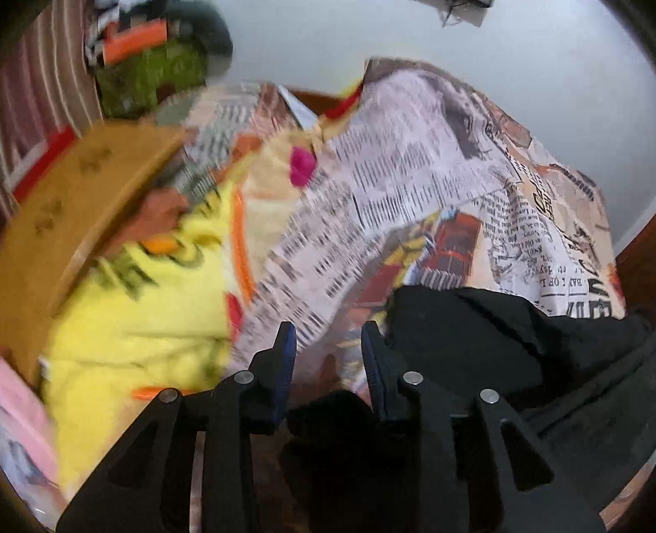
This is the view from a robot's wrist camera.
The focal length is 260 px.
The point at (404, 393) further away than the black garment at (496, 342)? (Y/N)
If something is missing from the image, reply "N/A". N
Locate the yellow garment with one point. If something is missing from the image, reply "N/A". (141, 312)
Work out how far the point at (238, 95) is from the camera's viewpoint. [inches] approx. 20.7 inches
From this vantage point, how far off is the point at (320, 150) (inches)? approx. 10.8 inches
